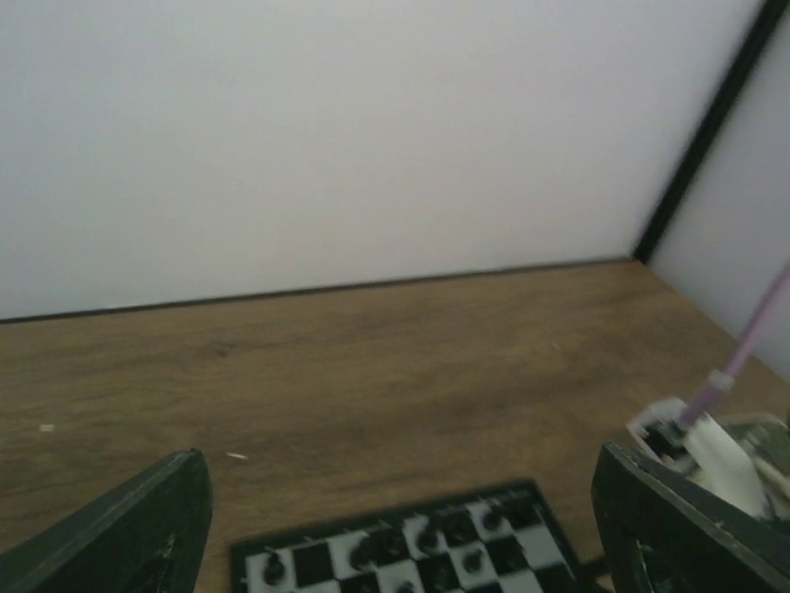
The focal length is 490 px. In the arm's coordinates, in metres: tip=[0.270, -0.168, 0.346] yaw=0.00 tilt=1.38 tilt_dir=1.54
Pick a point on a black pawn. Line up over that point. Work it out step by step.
Black pawn: pixel (275, 568)
Spot straight below the gripper: below the image
Offset right in the image ≈ -0.053 m
Offset up in the image ≈ 0.122 m
Image right, in the arm's axes = (cos(yaw), sin(yaw)) = (cos(0.00), sin(0.00)) = (1.000, 0.000)
Image up, in the arm's axes = (-sin(yaw), cos(yaw)) = (0.000, 1.000)
Move = offset right × image right + offset up × image up = -0.053 × (1.000, 0.000) + 0.122 × (0.000, 1.000) = (-0.053, 0.122) m
Goal = tip + move = (0.270, -0.168) + (-0.053, 0.122) = (0.217, -0.046) m
Length of the move = √((-0.053)² + 0.122²) = 0.133 m
Lined up to begin with (within 0.02 m)? 0.133 ≥ 0.02, so no
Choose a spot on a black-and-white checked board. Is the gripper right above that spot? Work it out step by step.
Black-and-white checked board: pixel (498, 540)
Spot straight below the gripper: below the image
Offset right in the image ≈ 0.130 m
Offset up in the image ≈ 0.158 m
Image right, in the arm's axes = (cos(yaw), sin(yaw)) = (cos(0.00), sin(0.00)) = (1.000, 0.000)
Image up, in the arm's axes = (-sin(yaw), cos(yaw)) = (0.000, 1.000)
Move = offset right × image right + offset up × image up = 0.130 × (1.000, 0.000) + 0.158 × (0.000, 1.000) = (0.130, 0.158) m
Goal = tip + move = (0.270, -0.168) + (0.130, 0.158) = (0.400, -0.010) m
Length of the move = √(0.130² + 0.158²) = 0.205 m
Lined up (within 0.02 m)? 0.205 ≥ 0.02, so no
